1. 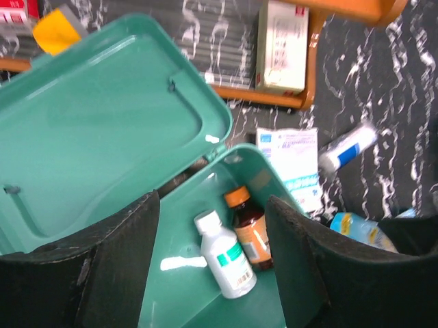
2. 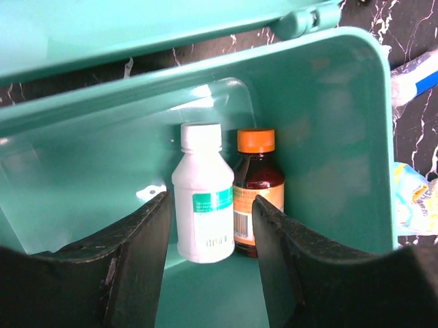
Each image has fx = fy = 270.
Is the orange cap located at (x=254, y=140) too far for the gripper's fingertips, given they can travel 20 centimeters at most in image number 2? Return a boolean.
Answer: false
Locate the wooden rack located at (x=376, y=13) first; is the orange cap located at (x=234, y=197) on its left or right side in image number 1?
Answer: left
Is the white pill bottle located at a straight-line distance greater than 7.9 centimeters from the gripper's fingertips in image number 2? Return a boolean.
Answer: false
